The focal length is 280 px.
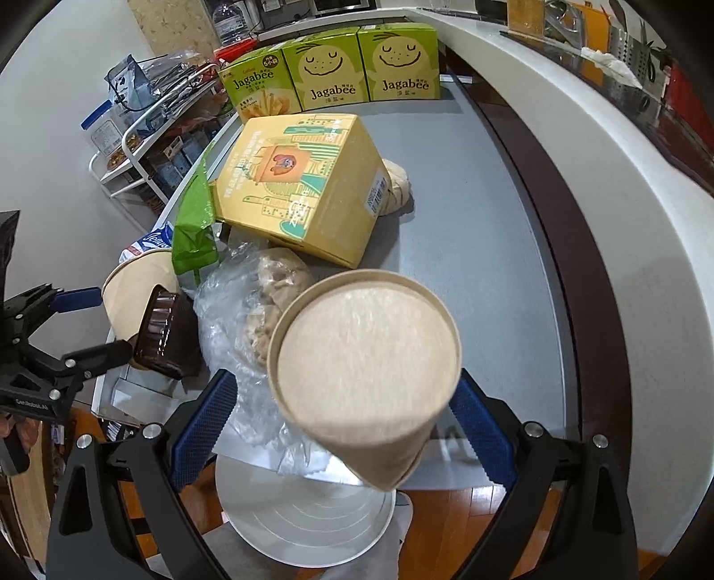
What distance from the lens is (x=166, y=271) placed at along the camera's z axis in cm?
18.6

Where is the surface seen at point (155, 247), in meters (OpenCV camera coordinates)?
(-0.177, -0.050, 0.211)

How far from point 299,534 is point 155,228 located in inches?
20.14

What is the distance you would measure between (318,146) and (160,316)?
0.140 meters

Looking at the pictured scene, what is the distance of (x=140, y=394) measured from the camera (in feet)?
0.583

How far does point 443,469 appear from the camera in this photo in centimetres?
11.9

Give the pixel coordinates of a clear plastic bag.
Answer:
(241, 312)

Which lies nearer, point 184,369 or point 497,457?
point 497,457

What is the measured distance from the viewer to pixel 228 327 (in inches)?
5.34

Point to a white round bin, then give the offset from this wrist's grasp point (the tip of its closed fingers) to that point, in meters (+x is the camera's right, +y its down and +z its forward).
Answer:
(304, 513), offset (-0.079, 0.379, 0.286)

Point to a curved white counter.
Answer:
[603, 223]

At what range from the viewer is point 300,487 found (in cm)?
49.8

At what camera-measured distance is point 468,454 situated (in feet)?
0.393

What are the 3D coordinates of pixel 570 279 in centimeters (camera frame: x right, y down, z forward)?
(13.3, -1.3, 12.0)

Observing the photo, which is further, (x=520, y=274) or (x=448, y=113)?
(x=448, y=113)

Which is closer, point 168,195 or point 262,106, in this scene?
point 262,106

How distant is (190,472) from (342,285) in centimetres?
7.8

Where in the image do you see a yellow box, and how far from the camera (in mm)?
(304, 188), 126 mm

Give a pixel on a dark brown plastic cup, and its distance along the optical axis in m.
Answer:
(165, 335), 0.145 m

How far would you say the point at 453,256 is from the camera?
18.1 centimetres

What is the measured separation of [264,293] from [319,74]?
34.9 centimetres

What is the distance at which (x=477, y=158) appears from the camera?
0.739 ft
